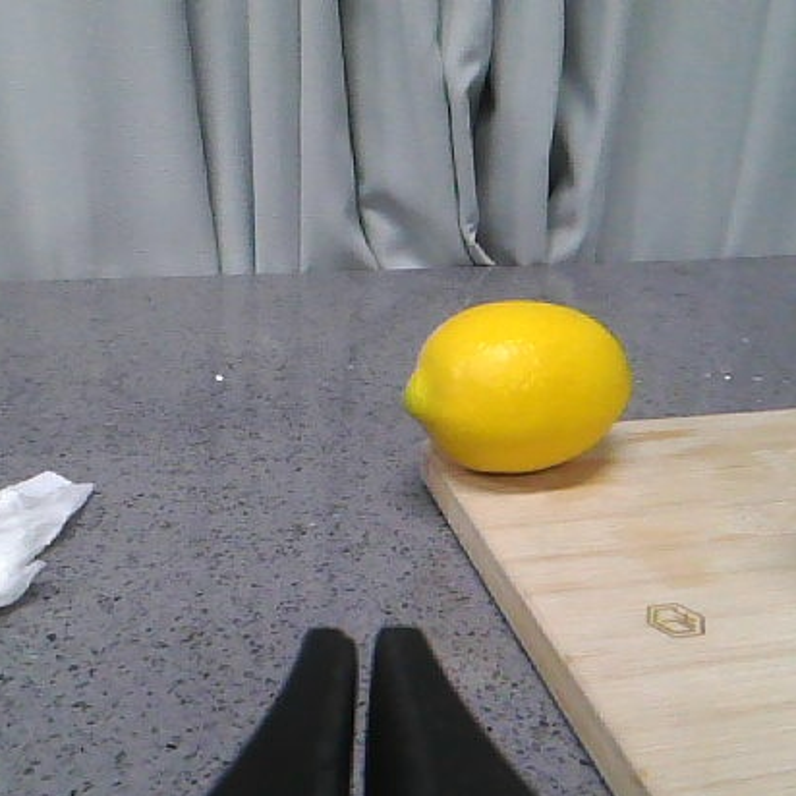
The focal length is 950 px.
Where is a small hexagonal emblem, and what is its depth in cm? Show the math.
Location: (675, 619)
Opposite edges: (648, 620), (704, 620)
Size in pixels = 704 - 648 = 56 px
Physical size: about 1.7 cm
Distance = focal length * physical size / size in pixels = 950 * 1.7 / 56 = 28.8 cm
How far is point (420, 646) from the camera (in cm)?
10.5
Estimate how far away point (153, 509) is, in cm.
37.4
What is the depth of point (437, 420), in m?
0.343
